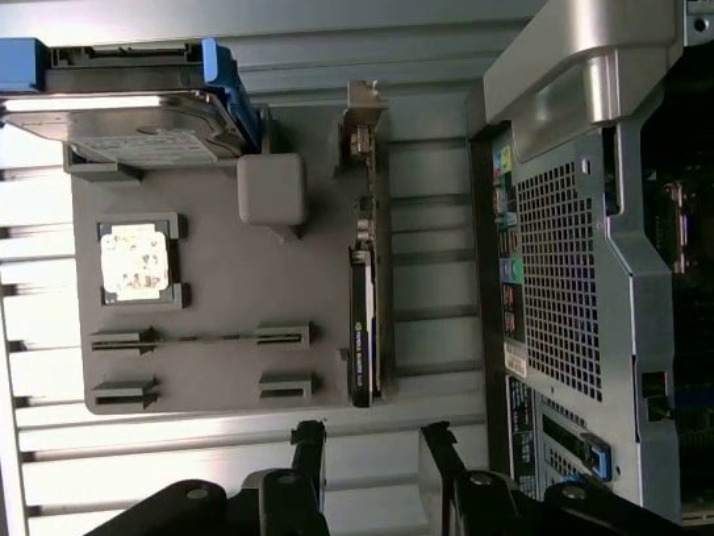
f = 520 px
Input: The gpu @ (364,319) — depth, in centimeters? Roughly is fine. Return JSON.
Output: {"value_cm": 29}
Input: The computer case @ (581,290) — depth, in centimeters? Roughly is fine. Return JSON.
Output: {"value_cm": 25}
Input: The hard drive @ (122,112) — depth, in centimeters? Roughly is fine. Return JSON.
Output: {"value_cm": 22}
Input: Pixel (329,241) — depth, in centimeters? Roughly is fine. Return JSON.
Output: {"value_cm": 36}
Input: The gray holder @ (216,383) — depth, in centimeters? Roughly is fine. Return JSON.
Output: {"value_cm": 36}
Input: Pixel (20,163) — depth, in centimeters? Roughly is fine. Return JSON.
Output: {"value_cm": 35}
